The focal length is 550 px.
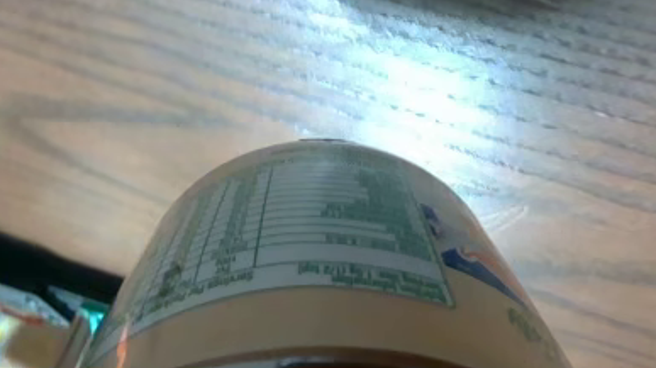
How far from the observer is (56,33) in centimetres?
15.4

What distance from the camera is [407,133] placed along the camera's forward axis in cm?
14.7

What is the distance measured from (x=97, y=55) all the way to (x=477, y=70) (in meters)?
0.11

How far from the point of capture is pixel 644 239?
15.5cm

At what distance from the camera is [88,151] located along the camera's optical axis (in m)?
0.21

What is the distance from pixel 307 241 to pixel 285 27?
0.07 metres

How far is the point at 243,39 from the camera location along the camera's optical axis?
0.442 ft

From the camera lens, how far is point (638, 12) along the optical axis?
0.330 feet

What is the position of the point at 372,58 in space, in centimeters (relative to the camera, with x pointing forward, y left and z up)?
(12.8, -1.0, 2.9)

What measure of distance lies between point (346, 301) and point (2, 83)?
6.99 inches

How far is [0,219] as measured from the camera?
32.8 cm

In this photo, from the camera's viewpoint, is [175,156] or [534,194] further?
[175,156]

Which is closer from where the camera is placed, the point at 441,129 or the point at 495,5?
the point at 495,5

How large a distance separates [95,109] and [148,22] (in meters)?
0.06

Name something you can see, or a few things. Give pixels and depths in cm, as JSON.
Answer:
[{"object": "jar", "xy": [316, 270], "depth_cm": 6.5}]

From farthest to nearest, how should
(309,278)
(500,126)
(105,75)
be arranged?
1. (105,75)
2. (500,126)
3. (309,278)

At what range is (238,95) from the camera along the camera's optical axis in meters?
0.15

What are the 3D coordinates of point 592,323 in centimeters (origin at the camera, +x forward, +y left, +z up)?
(20.6, -9.8, -5.2)
